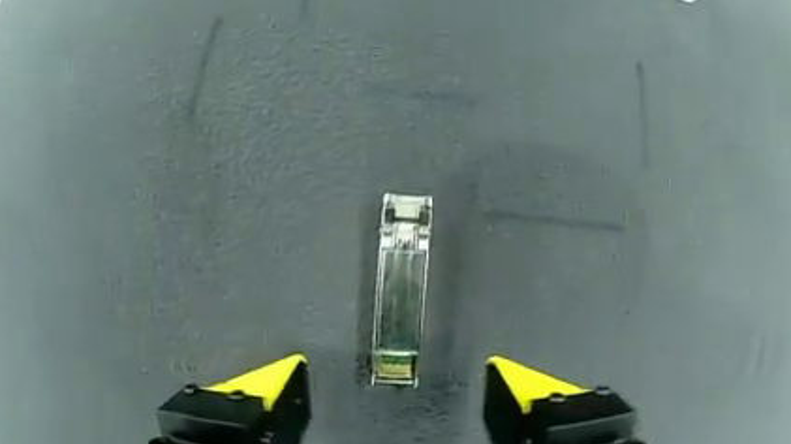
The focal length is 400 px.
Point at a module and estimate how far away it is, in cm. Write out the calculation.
Position in the image: (401, 286)
Opposite edges: (394, 384), (407, 194)
Span in pixels = √((407 − 394)² + (384 − 194)²) = 190 px
Physical span ≈ 5.9 cm
Depth = focal length × physical span / span in pixels = 400 × 5.9 / 190 = 12.4 cm
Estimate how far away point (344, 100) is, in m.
0.123
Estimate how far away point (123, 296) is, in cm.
11.1
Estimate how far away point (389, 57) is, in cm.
12.6
